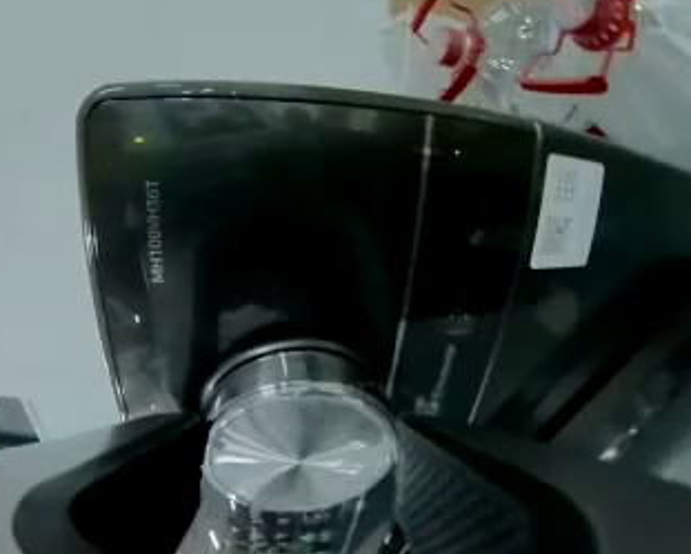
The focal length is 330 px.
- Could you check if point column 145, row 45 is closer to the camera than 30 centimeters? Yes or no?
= No.
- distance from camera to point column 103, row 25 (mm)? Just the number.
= 517
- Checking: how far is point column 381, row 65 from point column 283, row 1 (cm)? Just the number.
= 28.5
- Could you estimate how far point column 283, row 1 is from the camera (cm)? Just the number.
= 62.4
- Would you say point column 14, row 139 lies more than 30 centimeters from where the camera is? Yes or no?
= Yes.
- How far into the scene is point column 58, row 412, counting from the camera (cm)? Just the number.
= 127.4
